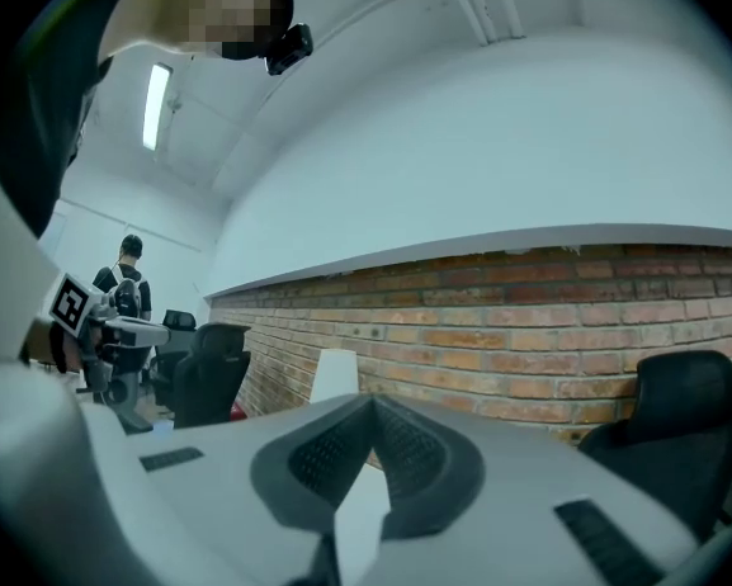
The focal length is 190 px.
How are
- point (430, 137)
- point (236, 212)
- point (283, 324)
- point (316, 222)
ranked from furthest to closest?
point (236, 212)
point (283, 324)
point (316, 222)
point (430, 137)

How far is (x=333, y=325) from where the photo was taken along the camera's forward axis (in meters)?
0.78

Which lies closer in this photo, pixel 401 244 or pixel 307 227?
pixel 401 244

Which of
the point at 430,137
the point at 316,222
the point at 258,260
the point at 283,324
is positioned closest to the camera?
the point at 430,137

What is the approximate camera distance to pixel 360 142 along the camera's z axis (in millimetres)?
776

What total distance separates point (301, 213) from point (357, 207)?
40.6cm

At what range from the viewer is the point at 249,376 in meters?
1.17

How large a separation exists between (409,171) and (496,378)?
655 mm

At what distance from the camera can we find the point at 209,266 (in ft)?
8.51

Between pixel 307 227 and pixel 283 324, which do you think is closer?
pixel 307 227

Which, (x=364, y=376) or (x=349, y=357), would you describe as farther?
(x=364, y=376)

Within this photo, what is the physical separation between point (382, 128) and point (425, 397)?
3.505 feet

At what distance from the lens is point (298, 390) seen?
0.82 meters

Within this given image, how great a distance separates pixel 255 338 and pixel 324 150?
1.30m

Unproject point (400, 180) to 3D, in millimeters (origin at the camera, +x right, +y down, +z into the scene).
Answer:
(109, -364, 565)

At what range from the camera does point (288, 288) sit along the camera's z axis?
107.4 centimetres

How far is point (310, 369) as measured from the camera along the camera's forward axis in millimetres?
803

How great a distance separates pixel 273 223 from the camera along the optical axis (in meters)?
1.13

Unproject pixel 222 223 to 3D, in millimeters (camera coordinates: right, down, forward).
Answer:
(-2438, -1184, 2744)

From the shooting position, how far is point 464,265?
1.713ft

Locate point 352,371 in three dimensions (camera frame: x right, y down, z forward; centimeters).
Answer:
(-4.3, 23.8, 55.7)

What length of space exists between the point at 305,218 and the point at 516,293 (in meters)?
0.90

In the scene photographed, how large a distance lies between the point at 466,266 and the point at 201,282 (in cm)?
348.0
